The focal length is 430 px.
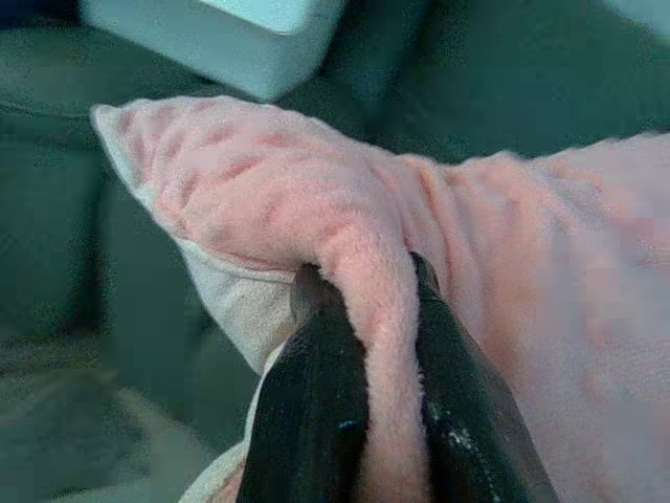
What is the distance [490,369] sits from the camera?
2.48 inches

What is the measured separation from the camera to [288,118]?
136 mm

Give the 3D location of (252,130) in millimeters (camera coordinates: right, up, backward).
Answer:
(-26, 36, -127)

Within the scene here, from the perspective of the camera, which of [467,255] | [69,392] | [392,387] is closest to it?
[392,387]

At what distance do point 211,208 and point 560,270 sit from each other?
0.305 feet

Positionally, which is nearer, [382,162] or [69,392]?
[382,162]

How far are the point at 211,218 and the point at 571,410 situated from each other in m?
0.094

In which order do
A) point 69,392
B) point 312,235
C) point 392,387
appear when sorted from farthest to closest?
point 69,392 > point 312,235 > point 392,387

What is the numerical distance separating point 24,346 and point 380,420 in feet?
3.258

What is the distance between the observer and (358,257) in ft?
0.231

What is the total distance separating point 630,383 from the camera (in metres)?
0.091

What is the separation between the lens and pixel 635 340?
0.097 m

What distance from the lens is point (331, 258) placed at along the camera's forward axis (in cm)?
7.5

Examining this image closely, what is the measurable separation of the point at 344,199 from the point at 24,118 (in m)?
0.557

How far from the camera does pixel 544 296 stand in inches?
4.17

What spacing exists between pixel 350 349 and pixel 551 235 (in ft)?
0.279

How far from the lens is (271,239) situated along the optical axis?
98mm

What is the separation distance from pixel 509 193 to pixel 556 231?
0.072 feet

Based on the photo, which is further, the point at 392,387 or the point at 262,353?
the point at 262,353

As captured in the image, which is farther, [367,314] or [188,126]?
[188,126]

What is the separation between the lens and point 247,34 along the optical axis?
1.793ft

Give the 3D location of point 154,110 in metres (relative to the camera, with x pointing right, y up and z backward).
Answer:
(-0.067, 0.051, -0.154)

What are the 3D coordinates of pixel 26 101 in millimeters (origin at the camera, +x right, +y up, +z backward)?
(-351, 168, -477)
